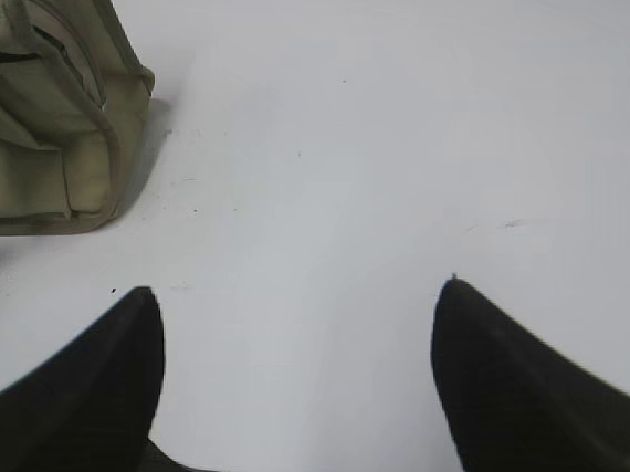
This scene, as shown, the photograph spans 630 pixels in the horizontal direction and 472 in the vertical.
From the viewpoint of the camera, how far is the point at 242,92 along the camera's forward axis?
1.571 feet

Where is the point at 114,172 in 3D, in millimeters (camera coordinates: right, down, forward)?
(-147, -46, 394)

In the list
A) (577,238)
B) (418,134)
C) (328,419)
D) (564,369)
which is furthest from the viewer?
(418,134)

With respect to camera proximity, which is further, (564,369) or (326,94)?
(326,94)

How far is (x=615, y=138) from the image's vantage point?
419 mm

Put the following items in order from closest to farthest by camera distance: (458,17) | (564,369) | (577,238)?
(564,369), (577,238), (458,17)

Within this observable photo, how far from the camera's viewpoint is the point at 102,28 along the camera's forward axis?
0.365 meters

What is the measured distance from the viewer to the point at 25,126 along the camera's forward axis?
1.161ft

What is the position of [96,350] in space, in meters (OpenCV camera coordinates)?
(-0.036, 0.019, 0.090)

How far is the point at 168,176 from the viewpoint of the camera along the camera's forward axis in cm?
43.2

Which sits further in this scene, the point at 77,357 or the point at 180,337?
the point at 180,337

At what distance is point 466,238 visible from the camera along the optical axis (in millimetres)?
380

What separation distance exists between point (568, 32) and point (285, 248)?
329 millimetres

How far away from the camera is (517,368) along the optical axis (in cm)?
8.4

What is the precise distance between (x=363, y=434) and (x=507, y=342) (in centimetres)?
24.3

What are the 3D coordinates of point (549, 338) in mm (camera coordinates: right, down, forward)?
(143, 62, 339)

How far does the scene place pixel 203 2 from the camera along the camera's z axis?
551 millimetres

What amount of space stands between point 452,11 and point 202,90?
24.9cm

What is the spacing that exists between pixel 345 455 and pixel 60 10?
11.89 inches

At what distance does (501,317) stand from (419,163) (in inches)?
13.00

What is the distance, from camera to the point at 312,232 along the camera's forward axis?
39.2cm

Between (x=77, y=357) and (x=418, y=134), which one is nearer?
(x=77, y=357)

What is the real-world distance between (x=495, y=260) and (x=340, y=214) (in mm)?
111
